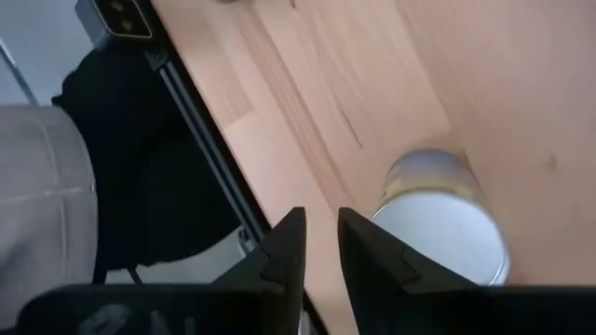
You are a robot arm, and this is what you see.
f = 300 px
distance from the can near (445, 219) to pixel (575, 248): 14.9cm.
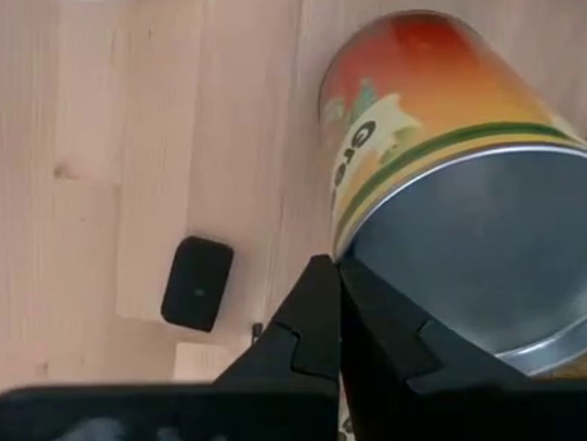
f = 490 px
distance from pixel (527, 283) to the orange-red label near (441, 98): 5.3cm.
